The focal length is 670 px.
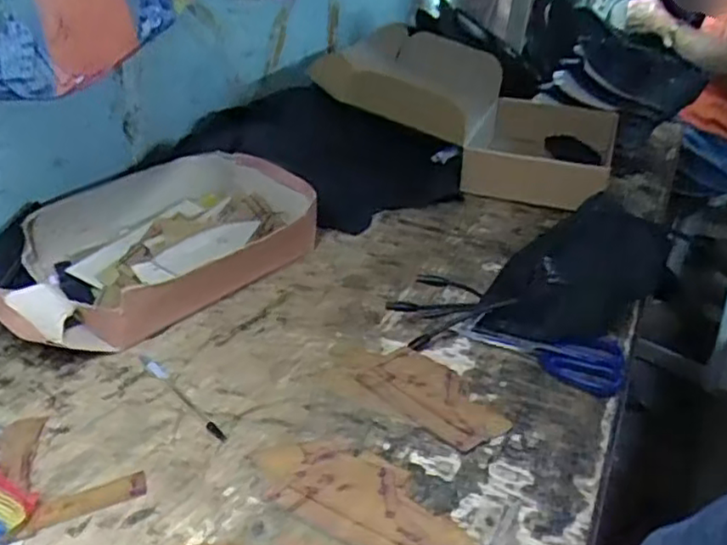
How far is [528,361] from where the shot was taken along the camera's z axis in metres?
0.677

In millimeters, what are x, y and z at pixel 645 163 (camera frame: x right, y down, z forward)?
(469, -182, 1109)

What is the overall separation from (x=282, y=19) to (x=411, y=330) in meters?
0.652

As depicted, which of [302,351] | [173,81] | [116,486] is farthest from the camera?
[173,81]

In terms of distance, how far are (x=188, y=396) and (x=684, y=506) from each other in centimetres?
157.5

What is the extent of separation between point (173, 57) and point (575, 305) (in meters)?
0.589

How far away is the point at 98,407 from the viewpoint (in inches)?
23.42

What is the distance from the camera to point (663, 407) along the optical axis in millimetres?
1729

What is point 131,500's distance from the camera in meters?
0.510

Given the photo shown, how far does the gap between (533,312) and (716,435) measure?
1.379 metres

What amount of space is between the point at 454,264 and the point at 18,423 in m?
0.512

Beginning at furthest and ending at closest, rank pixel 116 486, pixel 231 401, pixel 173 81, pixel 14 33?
pixel 173 81 > pixel 231 401 > pixel 116 486 > pixel 14 33

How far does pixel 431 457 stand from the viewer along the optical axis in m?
0.564

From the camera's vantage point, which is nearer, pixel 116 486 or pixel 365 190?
pixel 116 486

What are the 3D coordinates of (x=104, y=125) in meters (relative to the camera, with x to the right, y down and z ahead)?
(-0.311, -0.177, 0.798)

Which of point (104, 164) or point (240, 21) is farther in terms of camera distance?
point (240, 21)

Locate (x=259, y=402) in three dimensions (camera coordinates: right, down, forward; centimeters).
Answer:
(-9.5, 12.0, 61.0)

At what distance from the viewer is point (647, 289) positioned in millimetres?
737

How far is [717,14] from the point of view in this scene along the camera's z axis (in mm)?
1323

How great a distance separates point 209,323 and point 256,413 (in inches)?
5.72

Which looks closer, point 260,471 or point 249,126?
point 260,471

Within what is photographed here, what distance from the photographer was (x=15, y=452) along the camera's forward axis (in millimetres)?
538

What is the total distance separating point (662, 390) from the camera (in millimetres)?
1729
